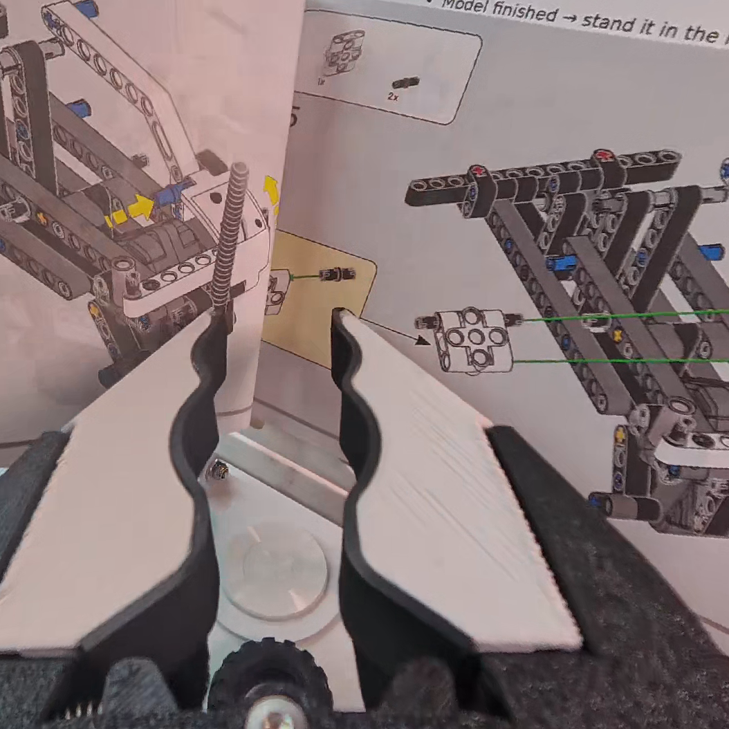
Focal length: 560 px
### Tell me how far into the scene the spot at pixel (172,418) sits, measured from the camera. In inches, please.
3.6 inches

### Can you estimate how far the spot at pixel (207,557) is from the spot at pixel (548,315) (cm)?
11.1 centimeters

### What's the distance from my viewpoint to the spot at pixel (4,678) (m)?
0.054 meters

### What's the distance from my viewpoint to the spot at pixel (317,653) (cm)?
28.3 centimeters

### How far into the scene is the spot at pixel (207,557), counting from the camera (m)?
0.073 meters

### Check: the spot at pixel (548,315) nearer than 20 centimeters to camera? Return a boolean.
True

